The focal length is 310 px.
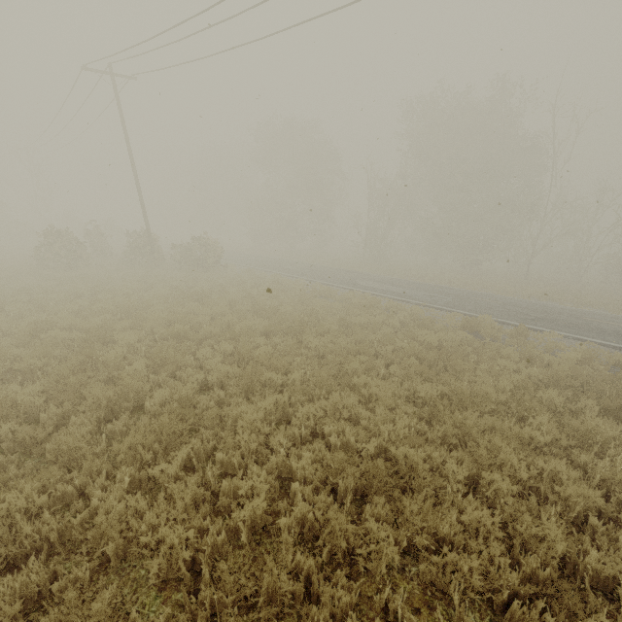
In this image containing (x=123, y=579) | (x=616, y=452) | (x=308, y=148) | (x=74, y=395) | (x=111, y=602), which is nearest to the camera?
(x=111, y=602)

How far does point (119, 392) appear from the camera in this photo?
20.5ft

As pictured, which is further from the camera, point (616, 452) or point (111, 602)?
point (616, 452)

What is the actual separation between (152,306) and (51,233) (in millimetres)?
11342

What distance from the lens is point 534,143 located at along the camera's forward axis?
27.7m

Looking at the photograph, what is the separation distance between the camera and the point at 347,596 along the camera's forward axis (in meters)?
3.07

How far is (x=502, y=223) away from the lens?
30594 mm

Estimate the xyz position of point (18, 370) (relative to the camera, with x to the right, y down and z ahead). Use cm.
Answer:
(-731, 150, 778)

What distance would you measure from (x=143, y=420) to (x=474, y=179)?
31.9 m

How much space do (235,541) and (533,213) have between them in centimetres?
3281

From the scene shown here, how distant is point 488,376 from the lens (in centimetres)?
820

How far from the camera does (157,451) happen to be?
16.4 feet

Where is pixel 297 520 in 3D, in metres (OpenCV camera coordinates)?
(-0.17, 2.73, 4.05)

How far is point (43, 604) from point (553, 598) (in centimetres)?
505

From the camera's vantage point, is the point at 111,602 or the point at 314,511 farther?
the point at 314,511

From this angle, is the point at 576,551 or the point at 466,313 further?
the point at 466,313

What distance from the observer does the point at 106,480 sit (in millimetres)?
4703

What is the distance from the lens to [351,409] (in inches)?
255

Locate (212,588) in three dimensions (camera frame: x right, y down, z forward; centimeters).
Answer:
(-99, 279, 313)

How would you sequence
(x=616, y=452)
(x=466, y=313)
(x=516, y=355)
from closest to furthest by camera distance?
(x=616, y=452), (x=516, y=355), (x=466, y=313)
